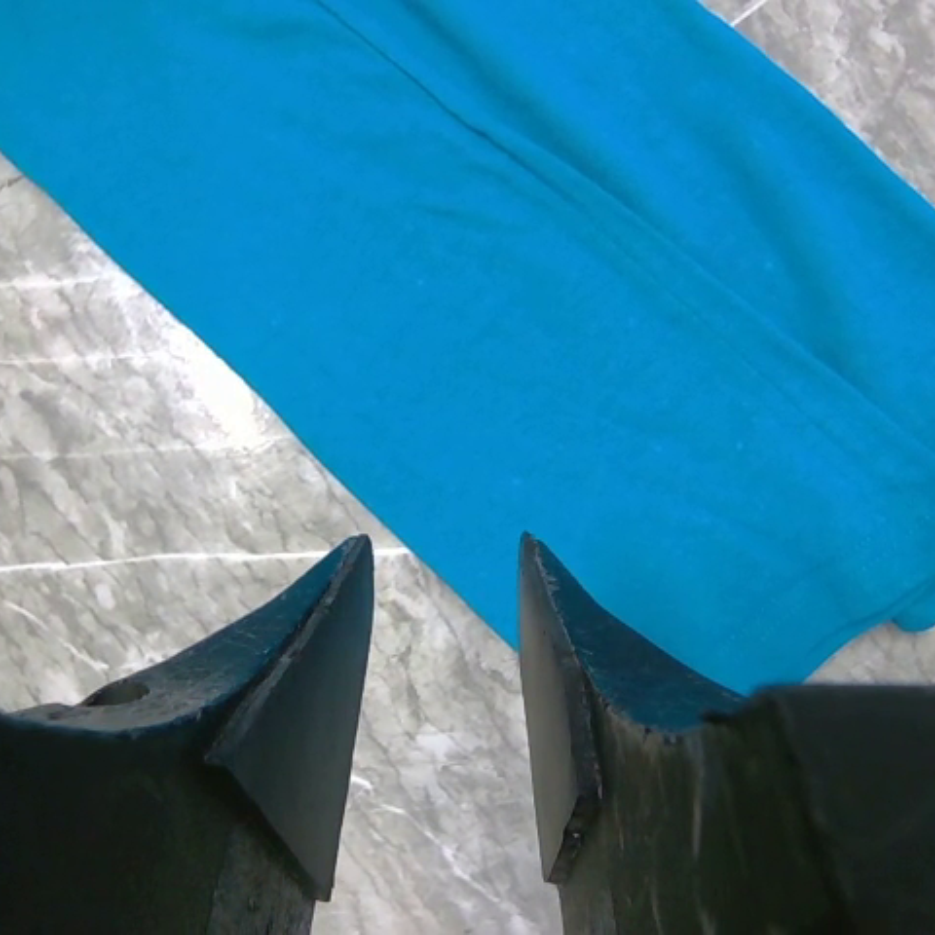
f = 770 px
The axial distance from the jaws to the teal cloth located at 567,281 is 13 cm.
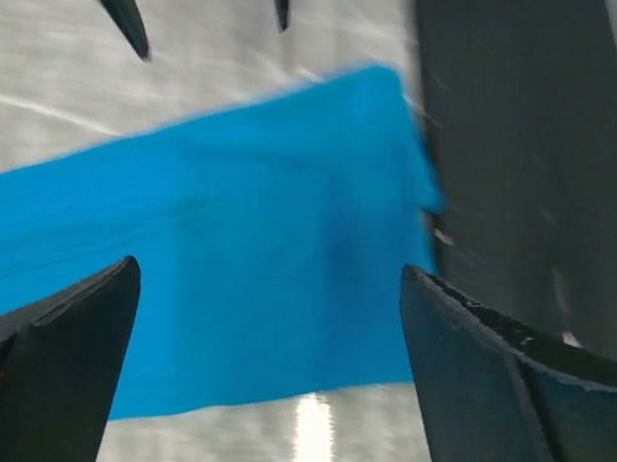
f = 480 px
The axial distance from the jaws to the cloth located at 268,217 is 12 cm.
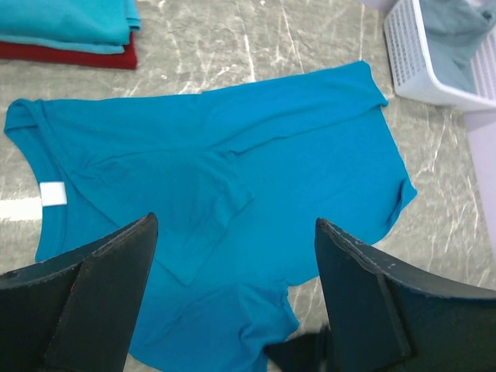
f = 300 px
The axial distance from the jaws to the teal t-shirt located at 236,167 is 23 cm.
